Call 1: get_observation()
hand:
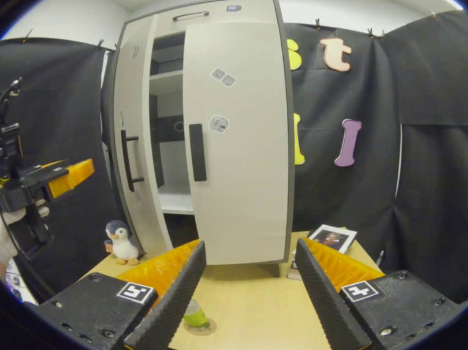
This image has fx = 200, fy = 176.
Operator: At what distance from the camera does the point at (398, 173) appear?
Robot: Estimated at 86.6cm.
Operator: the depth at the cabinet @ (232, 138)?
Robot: Roughly 45.0cm from the viewpoint.
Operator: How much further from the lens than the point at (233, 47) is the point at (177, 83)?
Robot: I'd say 17.3cm.
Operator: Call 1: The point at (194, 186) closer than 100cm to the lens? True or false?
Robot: true
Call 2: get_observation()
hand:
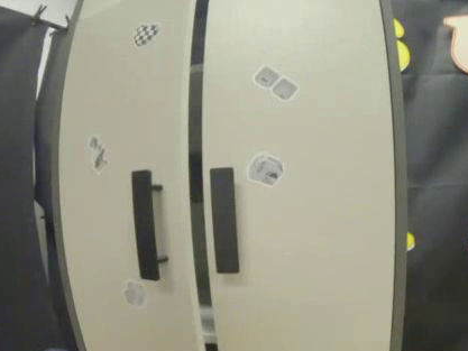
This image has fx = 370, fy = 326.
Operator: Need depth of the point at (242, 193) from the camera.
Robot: Estimated at 45.2cm.
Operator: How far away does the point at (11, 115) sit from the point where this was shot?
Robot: Depth: 106.4cm.
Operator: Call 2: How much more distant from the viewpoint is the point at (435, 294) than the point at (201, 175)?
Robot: 39.7cm.
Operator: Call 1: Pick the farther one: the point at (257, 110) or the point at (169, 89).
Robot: The point at (169, 89) lies farther out.
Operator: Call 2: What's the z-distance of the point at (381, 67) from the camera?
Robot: It's 43.2cm away.
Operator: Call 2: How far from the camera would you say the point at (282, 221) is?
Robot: I'd say 44.0cm.
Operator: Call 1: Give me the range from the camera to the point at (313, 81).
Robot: The depth is 87.3cm.
